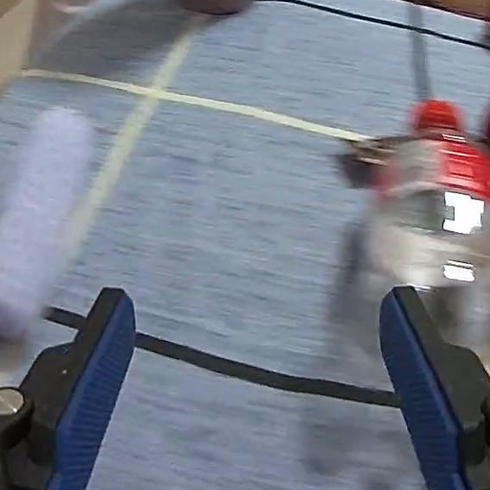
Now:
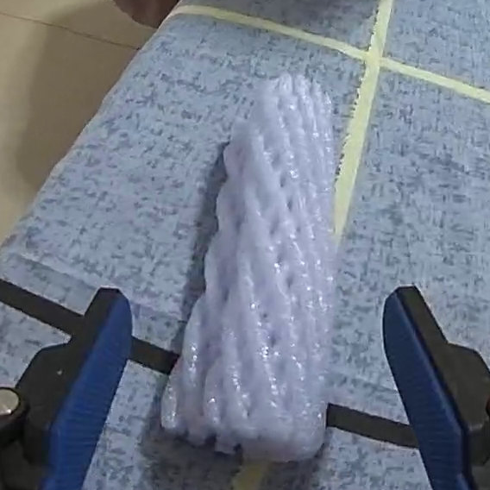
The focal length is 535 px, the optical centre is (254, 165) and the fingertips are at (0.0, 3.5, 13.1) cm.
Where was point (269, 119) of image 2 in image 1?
[30, 136]
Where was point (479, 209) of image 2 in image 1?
[207, 188]
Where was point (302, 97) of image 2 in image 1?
[66, 123]
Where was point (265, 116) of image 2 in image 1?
[29, 134]
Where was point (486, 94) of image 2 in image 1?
[242, 107]
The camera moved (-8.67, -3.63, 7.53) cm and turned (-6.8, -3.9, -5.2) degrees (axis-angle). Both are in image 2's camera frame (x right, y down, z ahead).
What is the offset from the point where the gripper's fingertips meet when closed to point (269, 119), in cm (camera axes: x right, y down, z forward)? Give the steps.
In image 1: (30, 136)
Lens distortion: too large to triangulate
Estimated depth ≈ 15.6 cm
Right of the camera = (x − centre x) × depth / focal length = (269 − 254) × 15.6 / 535 = 0.4 cm
Down from the camera = (y − centre y) × depth / focal length = (119 − 165) × 15.6 / 535 = -1.3 cm
From the fingertips = (right, down, depth) − fingertips = (0.4, -1.3, 15.6) − (0.0, 3.5, 13.1) = (0.4, -4.8, 2.5) cm
Between the fingers? no
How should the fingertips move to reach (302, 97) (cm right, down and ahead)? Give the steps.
In image 1: (66, 123)
Lens distortion: too large to triangulate
Estimated depth ≈ 16.3 cm
Right of the camera = (x − centre x) × depth / focal length = (302 − 254) × 16.3 / 535 = 1.5 cm
Down from the camera = (y − centre y) × depth / focal length = (97 − 165) × 16.3 / 535 = -2.1 cm
From the fingertips = (right, down, depth) − fingertips = (1.5, -2.1, 16.3) − (0.0, 3.5, 13.1) = (1.5, -5.6, 3.2) cm
Between the fingers? no
